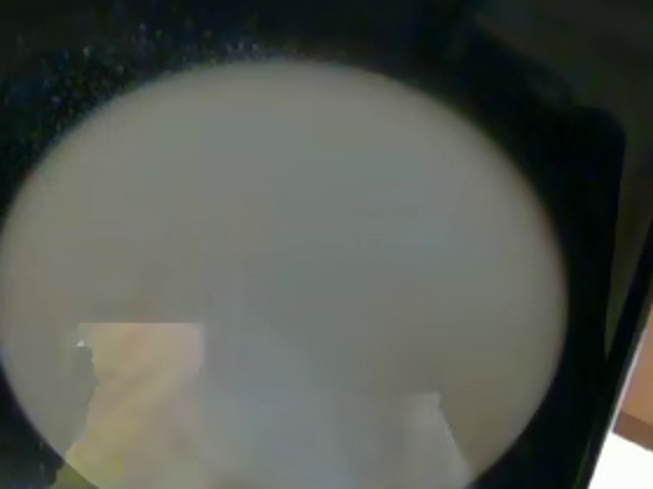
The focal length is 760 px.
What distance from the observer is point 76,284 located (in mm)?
73

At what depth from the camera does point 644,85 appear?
7.0 centimetres

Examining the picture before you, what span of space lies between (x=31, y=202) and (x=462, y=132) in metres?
0.04

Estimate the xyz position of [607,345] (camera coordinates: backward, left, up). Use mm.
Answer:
(-81, -29, -11)

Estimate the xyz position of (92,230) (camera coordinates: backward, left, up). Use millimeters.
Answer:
(-71, 22, 1)

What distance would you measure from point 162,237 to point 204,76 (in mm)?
16

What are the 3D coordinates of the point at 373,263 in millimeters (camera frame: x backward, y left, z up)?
(-76, -4, -2)

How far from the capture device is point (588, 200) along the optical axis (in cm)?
7.5

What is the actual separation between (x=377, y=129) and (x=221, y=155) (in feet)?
0.05

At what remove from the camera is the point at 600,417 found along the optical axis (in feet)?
0.28

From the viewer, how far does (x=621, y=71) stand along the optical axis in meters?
0.07

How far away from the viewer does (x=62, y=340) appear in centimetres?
7.5

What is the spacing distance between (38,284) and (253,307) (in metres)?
0.02

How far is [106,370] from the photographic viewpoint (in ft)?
0.25

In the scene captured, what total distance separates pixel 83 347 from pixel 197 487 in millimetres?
22

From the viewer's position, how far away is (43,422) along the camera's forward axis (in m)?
0.08

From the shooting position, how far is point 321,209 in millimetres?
73
